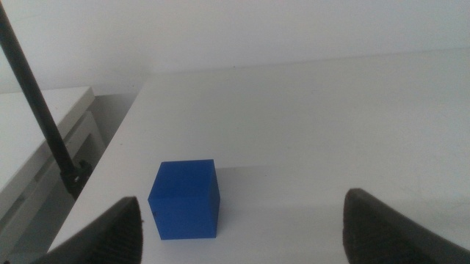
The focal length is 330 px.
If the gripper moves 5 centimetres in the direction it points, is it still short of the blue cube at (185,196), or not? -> Yes
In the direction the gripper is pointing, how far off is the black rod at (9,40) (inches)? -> Roughly 10.7 inches ahead of the tips.
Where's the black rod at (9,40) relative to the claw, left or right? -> Pretty sure it's left.
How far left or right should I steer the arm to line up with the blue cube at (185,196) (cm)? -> About 4.1 centimetres left, I think.
